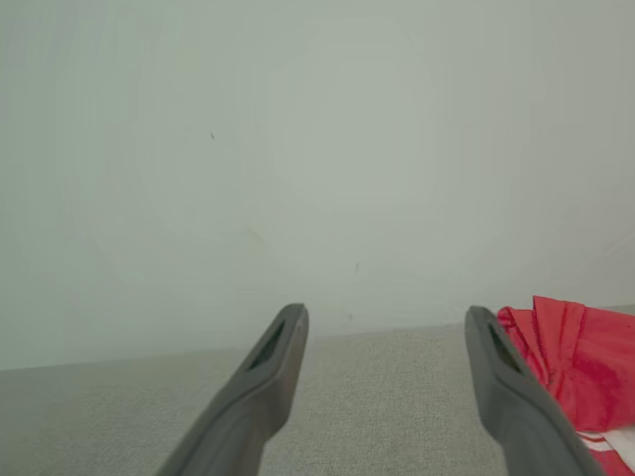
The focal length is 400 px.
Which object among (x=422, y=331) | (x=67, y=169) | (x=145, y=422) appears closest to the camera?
(x=145, y=422)

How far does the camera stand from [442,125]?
0.58 m

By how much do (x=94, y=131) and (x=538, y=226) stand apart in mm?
722

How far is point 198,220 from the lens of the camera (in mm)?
723

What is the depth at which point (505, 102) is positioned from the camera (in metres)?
0.55

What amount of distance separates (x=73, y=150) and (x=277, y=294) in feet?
1.32

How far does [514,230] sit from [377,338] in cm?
32.5

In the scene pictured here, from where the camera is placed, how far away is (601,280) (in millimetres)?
598

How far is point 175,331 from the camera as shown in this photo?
81.6cm

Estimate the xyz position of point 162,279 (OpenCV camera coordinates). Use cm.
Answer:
(-27.4, 7.6, 77.8)

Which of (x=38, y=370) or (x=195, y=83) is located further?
(x=195, y=83)

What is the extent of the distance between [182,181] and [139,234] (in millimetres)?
133

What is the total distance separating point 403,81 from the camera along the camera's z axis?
0.57 meters

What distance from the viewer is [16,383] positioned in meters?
0.53

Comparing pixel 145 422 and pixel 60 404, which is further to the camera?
pixel 60 404

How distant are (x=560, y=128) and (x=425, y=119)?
0.20 m

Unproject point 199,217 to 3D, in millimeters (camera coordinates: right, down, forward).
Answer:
(-194, -32, 720)

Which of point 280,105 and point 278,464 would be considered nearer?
point 278,464

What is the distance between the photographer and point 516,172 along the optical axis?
574 millimetres

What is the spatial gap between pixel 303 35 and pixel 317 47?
25 mm

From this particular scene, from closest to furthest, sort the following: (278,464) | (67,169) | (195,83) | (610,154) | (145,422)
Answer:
(278,464) → (145,422) → (610,154) → (195,83) → (67,169)

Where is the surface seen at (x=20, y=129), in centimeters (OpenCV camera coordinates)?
(-47.9, -17.5, 74.0)

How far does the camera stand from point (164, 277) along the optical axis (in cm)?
77.6
